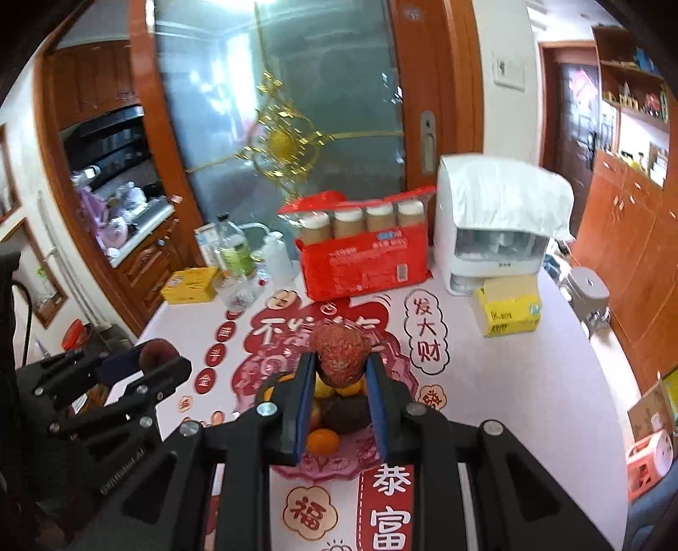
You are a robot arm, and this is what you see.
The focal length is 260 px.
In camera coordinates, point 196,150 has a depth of 56 centimeters.
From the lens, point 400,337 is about 49 centimeters away.
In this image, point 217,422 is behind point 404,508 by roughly 13 centimeters.
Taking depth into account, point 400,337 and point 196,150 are 71 centimeters apart.
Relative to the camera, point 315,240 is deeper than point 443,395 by 11 centimeters.
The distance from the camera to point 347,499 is 28 centimeters.
